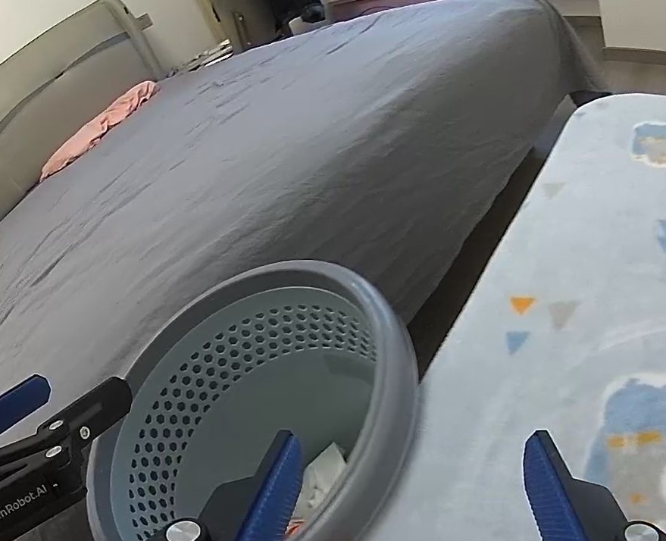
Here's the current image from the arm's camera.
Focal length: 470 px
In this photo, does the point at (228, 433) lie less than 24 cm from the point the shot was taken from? no
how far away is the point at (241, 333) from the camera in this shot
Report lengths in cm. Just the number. 41.6
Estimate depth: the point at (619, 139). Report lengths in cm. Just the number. 36.4
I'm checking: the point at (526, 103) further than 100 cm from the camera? no
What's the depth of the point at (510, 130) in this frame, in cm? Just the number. 77.8
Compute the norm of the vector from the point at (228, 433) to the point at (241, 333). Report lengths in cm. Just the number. 10.6
